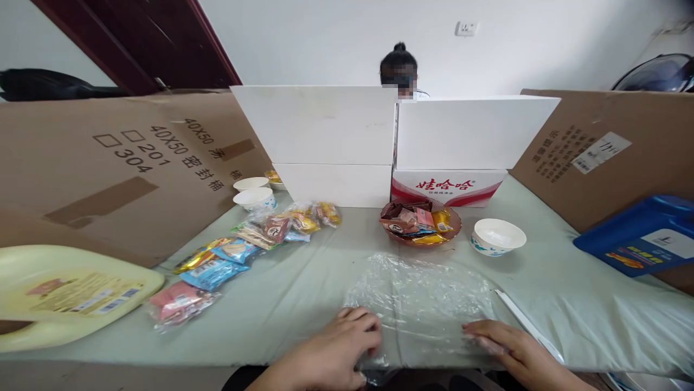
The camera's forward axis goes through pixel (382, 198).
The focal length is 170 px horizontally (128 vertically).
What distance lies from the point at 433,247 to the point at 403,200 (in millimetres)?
204

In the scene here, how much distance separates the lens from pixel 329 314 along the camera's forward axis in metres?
0.348

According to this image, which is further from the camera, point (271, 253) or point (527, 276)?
point (271, 253)

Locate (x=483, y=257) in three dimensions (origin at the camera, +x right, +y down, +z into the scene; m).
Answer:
(0.263, 0.204, 0.441)

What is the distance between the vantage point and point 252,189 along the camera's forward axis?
0.597 m

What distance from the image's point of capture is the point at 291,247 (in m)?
0.470

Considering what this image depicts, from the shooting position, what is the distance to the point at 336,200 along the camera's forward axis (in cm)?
56.5

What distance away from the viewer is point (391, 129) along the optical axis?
399 mm

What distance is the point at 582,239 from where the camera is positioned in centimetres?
48.8

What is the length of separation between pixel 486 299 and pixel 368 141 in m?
0.536

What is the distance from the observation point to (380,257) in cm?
43.5

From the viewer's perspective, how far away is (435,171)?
51.2cm

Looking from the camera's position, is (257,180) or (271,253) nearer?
(271,253)

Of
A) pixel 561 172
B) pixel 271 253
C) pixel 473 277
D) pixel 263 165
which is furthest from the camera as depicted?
pixel 263 165

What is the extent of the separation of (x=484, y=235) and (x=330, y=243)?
1.351ft

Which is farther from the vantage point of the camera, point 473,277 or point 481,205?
point 481,205

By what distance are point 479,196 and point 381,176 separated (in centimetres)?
35.1

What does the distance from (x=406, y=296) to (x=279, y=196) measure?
2.164 ft

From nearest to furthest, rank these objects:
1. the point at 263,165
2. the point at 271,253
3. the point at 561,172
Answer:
the point at 271,253 → the point at 561,172 → the point at 263,165

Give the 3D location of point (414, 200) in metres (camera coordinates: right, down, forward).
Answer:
(0.106, 0.011, 0.565)

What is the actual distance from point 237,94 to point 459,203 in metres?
0.708

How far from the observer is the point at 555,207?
23.34 inches

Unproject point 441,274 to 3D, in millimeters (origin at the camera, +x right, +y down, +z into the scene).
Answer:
(140, 239, 403)
